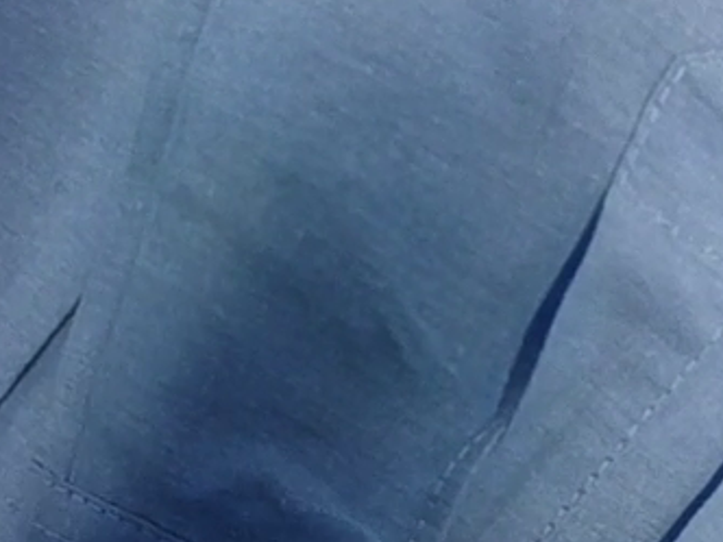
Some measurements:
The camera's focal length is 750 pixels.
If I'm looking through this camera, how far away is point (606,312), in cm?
approximately 9.8 centimeters

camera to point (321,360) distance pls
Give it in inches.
approximately 3.9 inches

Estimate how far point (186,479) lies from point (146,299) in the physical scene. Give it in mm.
approximately 26 millimeters

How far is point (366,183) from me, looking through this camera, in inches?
approximately 3.9 inches

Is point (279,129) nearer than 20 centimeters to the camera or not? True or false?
true

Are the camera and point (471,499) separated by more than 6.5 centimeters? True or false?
true

